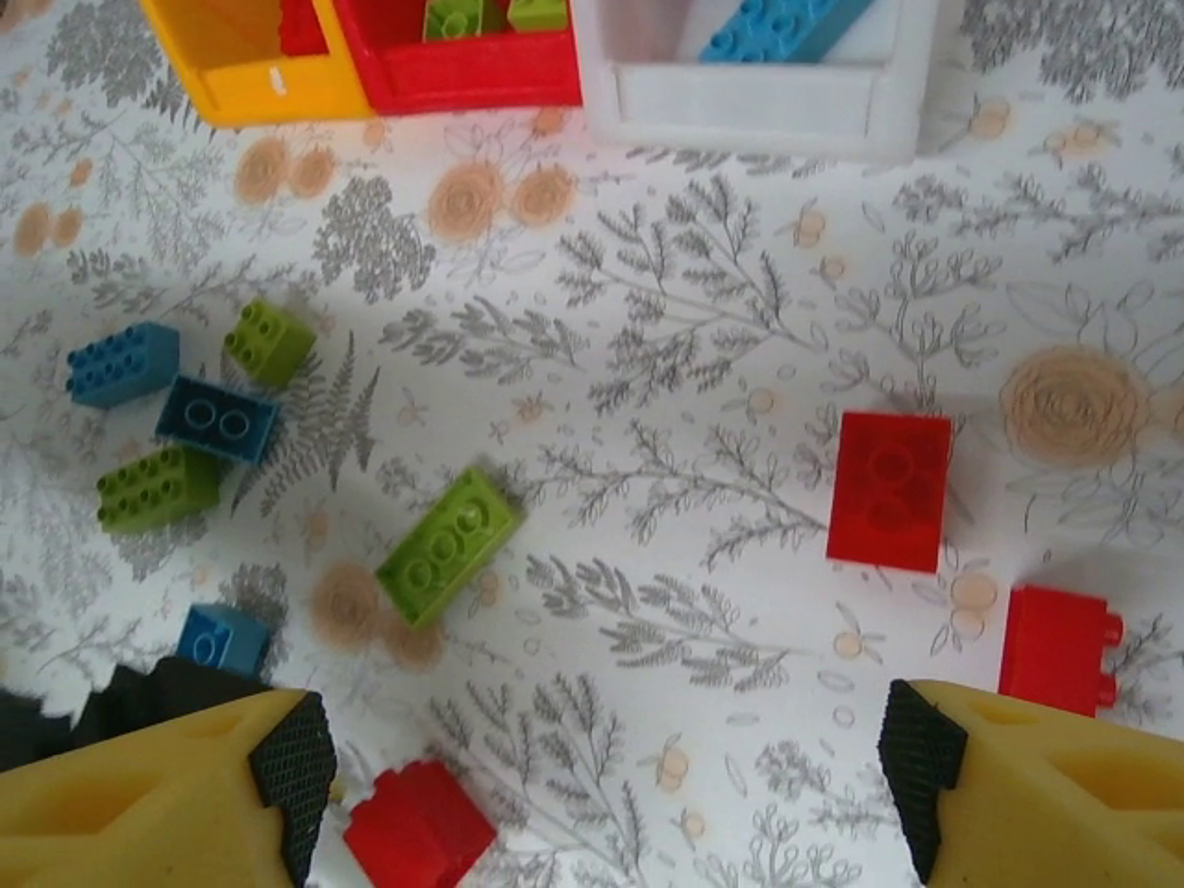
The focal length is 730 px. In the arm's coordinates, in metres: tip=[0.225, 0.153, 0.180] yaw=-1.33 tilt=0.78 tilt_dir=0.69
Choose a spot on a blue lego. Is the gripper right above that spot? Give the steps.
Blue lego: pixel (130, 365)
Where the gripper would land: (802, 658)
Gap right in the image ≈ -0.331 m
Gap up in the image ≈ 0.151 m
Image right, in the arm's axes = (cos(yaw), sin(yaw)) = (cos(-1.33), sin(-1.33)) = (0.238, -0.971)
Image up, in the arm's axes = (-sin(yaw), cos(yaw)) = (0.971, 0.238)
Move = gap right × image right + gap up × image up = -0.331 × (0.238, -0.971) + 0.151 × (0.971, 0.238) = (0.068, 0.357) m
New position = tip + move = (0.225, 0.153) + (0.068, 0.357) = (0.293, 0.510) m
Length of the move = √(0.068² + 0.357²) = 0.363 m
Lined up (within 0.02 m)? 0.363 ≥ 0.02, so no
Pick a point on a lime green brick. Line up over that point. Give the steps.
Lime green brick: pixel (470, 522)
Where the gripper would land: (802, 658)
Gap right in the image ≈ -0.127 m
Gap up in the image ≈ 0.055 m
Image right, in the arm's axes = (cos(yaw), sin(yaw)) = (cos(-1.33), sin(-1.33)) = (0.238, -0.971)
Image up, in the arm's axes = (-sin(yaw), cos(yaw)) = (0.971, 0.238)
Move = gap right × image right + gap up × image up = -0.127 × (0.238, -0.971) + 0.055 × (0.971, 0.238) = (0.023, 0.136) m
New position = tip + move = (0.225, 0.153) + (0.023, 0.136) = (0.248, 0.289) m
Length of the move = √(0.023² + 0.136²) = 0.138 m
Lined up to begin with (within 0.02 m)? 0.138 ≥ 0.02, so no
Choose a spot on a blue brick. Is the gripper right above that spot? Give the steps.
Blue brick: pixel (228, 424)
Where the gripper would land: (802, 658)
Gap right in the image ≈ -0.262 m
Gap up in the image ≈ 0.112 m
Image right, in the arm's axes = (cos(yaw), sin(yaw)) = (cos(-1.33), sin(-1.33)) = (0.238, -0.971)
Image up, in the arm's axes = (-sin(yaw), cos(yaw)) = (0.971, 0.238)
Move = gap right × image right + gap up × image up = -0.262 × (0.238, -0.971) + 0.112 × (0.971, 0.238) = (0.046, 0.281) m
New position = tip + move = (0.225, 0.153) + (0.046, 0.281) = (0.271, 0.434) m
Length of the move = √(0.046² + 0.281²) = 0.285 m
Lined up (within 0.02 m)? 0.285 ≥ 0.02, so no
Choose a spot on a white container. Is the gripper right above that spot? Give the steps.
White container: pixel (848, 106)
Where the gripper would land: (802, 658)
Gap right in the image ≈ 0.036 m
Gap up in the image ≈ 0.172 m
Image right, in the arm's axes = (cos(yaw), sin(yaw)) = (cos(-1.33), sin(-1.33)) = (0.238, -0.971)
Image up, in the arm's axes = (-sin(yaw), cos(yaw)) = (0.971, 0.238)
Move = gap right × image right + gap up × image up = 0.036 × (0.238, -0.971) + 0.172 × (0.971, 0.238) = (0.176, 0.006) m
New position = tip + move = (0.225, 0.153) + (0.176, 0.006) = (0.401, 0.159) m
Length of the move = √(0.176² + 0.006²) = 0.176 m
Lined up (within 0.02 m)? 0.176 ≥ 0.02, so no
